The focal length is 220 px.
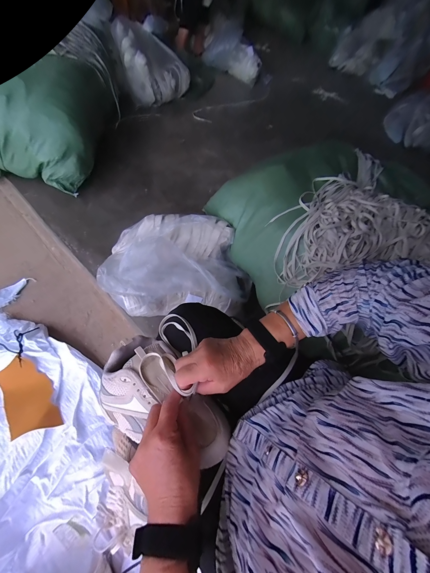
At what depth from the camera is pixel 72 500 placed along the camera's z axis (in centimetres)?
55.9

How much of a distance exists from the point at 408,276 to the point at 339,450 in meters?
0.197

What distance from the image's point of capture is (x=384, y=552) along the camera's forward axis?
5.69 inches

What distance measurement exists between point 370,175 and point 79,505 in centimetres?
157.1

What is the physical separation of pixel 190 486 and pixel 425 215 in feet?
2.710

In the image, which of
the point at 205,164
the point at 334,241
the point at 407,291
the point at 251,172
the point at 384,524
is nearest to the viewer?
the point at 384,524

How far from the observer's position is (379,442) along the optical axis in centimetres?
18.9

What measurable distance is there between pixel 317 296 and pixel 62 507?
0.797 meters

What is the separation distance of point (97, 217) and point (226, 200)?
586 mm

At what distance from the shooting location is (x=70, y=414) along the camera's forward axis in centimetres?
64.5

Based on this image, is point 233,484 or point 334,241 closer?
point 233,484

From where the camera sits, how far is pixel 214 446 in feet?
1.036

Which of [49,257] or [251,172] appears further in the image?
[49,257]

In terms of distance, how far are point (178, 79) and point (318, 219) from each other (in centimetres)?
150.3

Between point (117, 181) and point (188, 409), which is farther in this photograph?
point (117, 181)

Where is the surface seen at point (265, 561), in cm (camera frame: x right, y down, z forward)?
(4.3, 23.8, 19.1)

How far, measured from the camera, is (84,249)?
91.1 cm

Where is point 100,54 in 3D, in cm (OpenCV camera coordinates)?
(-55.4, -112.5, 106.8)

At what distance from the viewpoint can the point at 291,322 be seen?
0.313 m

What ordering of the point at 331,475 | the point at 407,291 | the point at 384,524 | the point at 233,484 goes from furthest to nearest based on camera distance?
the point at 233,484, the point at 407,291, the point at 331,475, the point at 384,524

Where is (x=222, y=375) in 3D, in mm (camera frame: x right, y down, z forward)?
(10, 120, 297)

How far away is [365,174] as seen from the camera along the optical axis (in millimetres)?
1011

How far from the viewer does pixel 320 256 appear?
0.576 metres
